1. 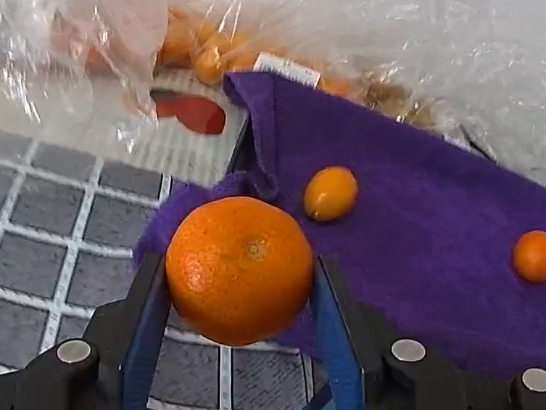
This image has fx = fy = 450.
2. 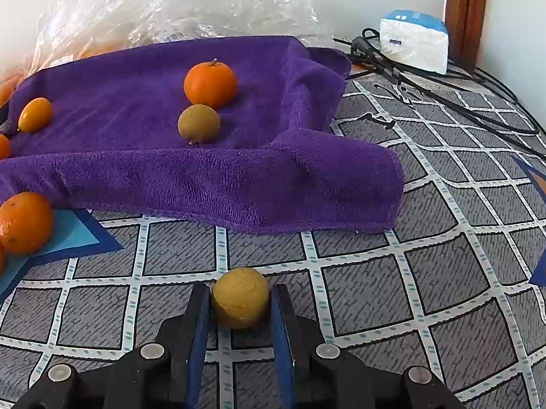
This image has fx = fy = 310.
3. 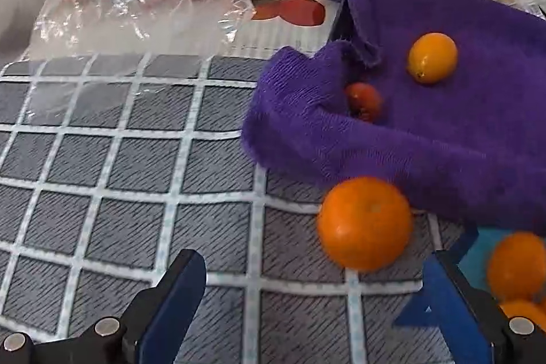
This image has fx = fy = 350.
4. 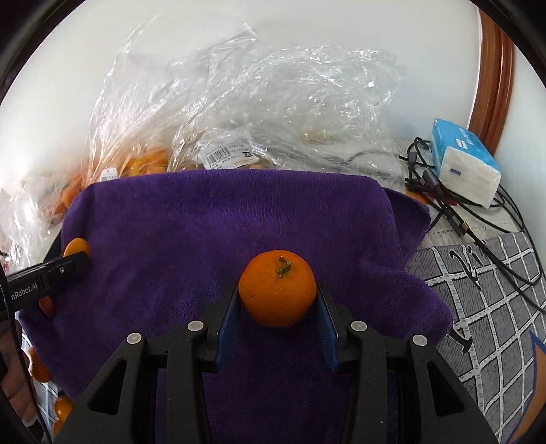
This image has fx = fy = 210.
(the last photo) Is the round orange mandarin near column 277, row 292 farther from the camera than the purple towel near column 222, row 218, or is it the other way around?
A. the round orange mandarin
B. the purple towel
B
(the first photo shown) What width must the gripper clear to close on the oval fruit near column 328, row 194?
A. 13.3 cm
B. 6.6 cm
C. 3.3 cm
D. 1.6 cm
C
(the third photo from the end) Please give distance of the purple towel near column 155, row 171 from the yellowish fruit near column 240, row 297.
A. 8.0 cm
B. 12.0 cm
A
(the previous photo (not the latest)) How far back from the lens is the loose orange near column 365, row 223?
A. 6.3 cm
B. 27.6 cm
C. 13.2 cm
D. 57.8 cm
C
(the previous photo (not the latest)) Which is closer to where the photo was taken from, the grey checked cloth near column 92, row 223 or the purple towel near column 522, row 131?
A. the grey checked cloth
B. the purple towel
A
